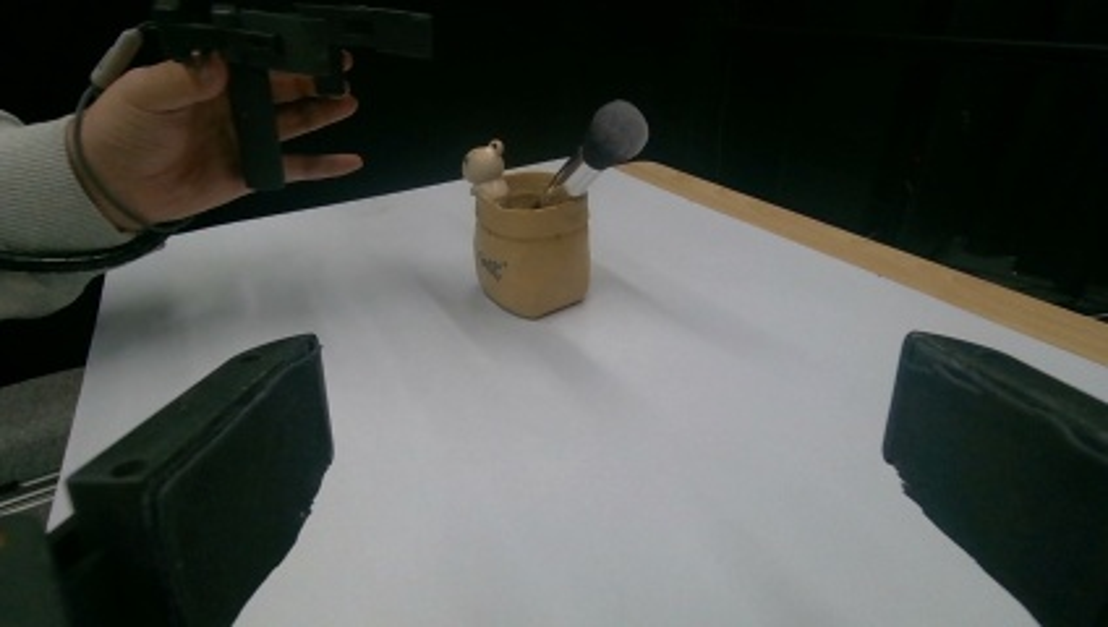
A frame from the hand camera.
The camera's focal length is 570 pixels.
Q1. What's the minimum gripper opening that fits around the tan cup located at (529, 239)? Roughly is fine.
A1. My estimate is 7cm.

